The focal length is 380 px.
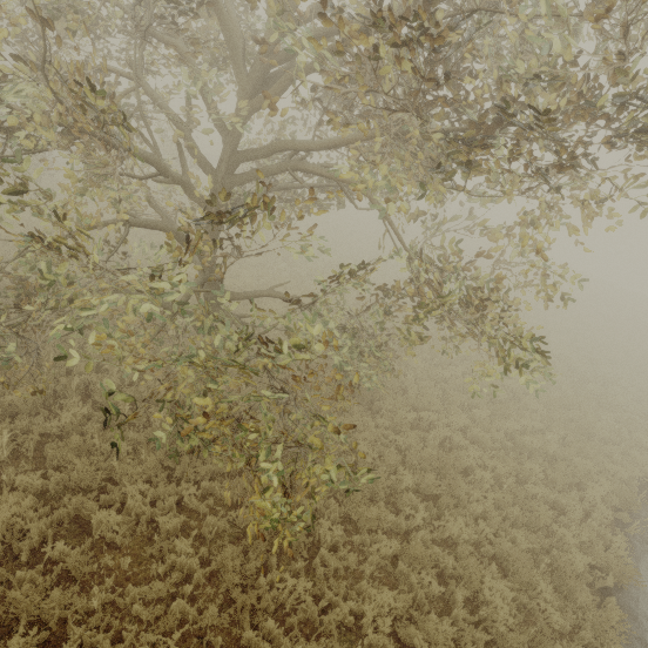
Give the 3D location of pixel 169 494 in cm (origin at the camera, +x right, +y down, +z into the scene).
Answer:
(-285, 318, 685)

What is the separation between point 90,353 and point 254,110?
653 cm

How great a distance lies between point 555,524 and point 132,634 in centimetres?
918

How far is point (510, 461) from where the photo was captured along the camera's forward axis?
945 centimetres

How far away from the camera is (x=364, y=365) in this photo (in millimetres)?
7975

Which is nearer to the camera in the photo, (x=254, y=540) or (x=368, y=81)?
(x=368, y=81)

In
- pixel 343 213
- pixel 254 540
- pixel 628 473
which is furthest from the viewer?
pixel 343 213

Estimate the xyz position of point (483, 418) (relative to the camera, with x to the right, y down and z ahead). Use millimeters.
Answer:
(4778, 2855, 11008)

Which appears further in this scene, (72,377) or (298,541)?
(72,377)

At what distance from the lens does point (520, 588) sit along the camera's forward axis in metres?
6.90

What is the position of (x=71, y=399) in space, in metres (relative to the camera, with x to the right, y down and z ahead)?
(-5.12, 1.56, 7.66)

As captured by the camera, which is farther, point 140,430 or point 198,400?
point 140,430

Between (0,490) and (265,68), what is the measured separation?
322 inches

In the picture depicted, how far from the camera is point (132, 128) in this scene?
147 inches

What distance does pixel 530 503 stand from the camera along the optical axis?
28.4 ft

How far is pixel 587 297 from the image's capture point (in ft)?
99.5

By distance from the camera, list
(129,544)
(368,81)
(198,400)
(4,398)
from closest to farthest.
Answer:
(198,400) < (368,81) < (129,544) < (4,398)

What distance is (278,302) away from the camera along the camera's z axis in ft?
44.7

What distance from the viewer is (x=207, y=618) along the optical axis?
207 inches

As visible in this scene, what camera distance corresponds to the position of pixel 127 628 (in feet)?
16.5

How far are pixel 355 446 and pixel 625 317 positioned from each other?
3341cm

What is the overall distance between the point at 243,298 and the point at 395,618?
21.1ft
